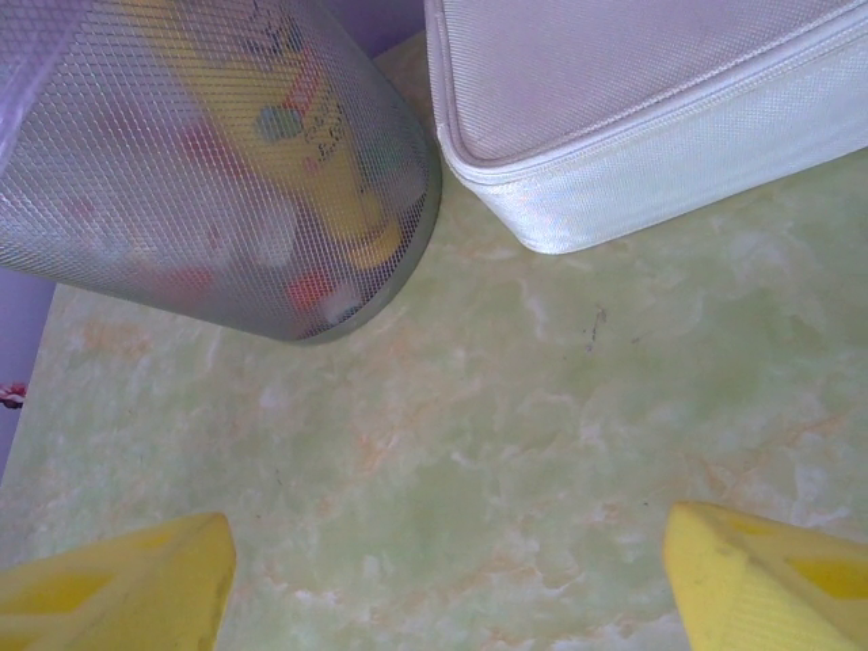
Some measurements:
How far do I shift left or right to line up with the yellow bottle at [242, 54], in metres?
0.086 to the left
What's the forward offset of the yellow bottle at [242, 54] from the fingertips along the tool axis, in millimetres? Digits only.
184
